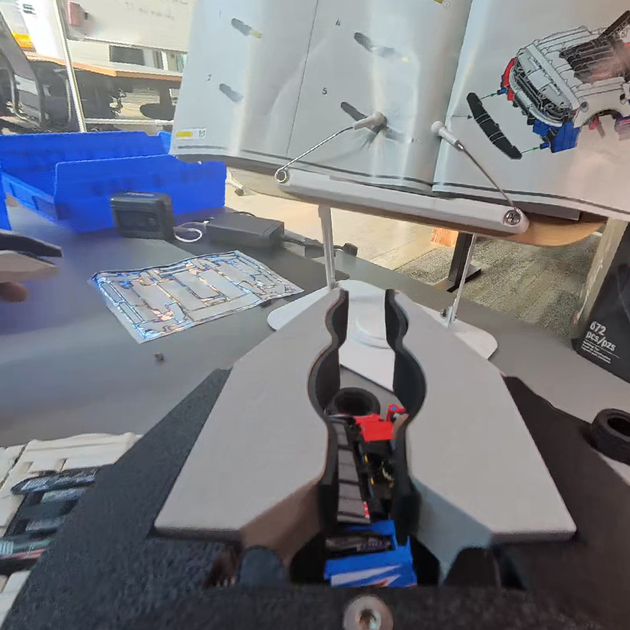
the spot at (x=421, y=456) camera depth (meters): 0.072
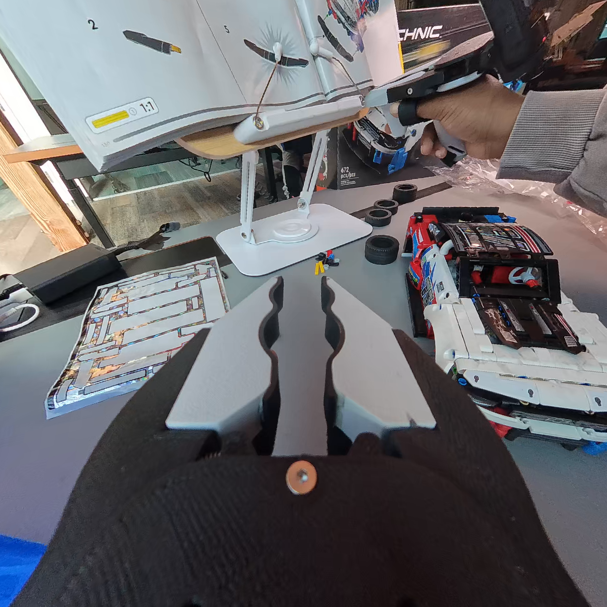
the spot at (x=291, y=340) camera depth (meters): 0.251
